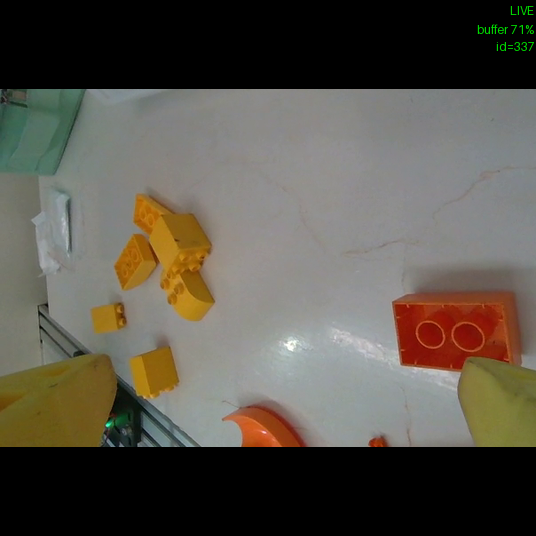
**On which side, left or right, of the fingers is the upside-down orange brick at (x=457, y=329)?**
right

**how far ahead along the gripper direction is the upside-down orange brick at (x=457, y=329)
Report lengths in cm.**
5.1 cm

